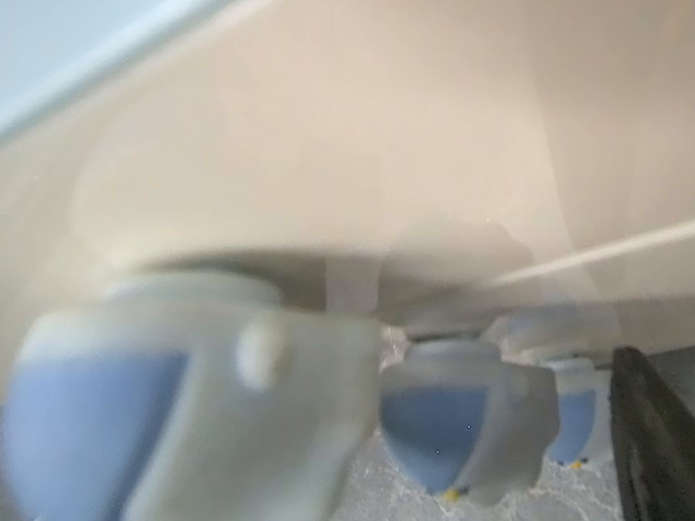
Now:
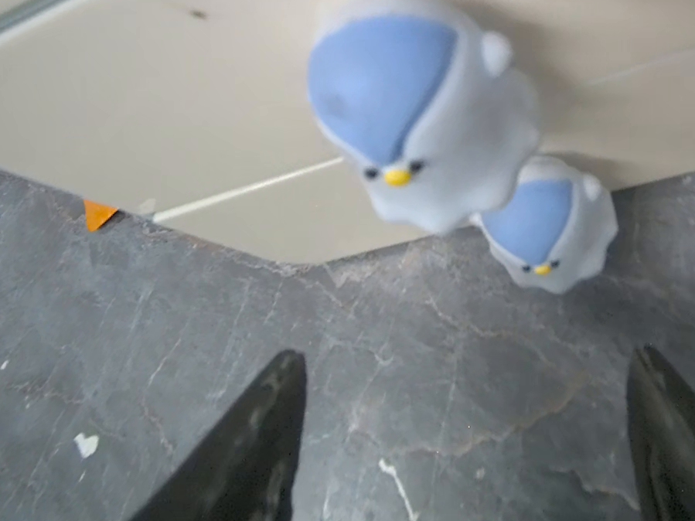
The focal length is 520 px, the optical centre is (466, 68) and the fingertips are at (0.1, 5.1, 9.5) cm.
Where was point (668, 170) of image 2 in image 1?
[682, 349]
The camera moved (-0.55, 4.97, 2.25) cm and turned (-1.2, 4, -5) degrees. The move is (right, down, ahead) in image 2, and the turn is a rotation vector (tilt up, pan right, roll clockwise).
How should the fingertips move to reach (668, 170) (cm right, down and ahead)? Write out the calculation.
Same point in image 1: (682, 349)
Lens distortion: small, but non-square pixels can throw off triangulation
Depth ≈ 12.2 cm
Right of the camera ≈ 4.7 cm
Down from the camera ≈ 2.2 cm
From the fingertips = (right, down, depth) - fingertips = (4.7, 2.2, 12.2) - (0.1, 5.1, 9.5) = (4.6, -2.9, 2.7) cm
Between the fingers? no
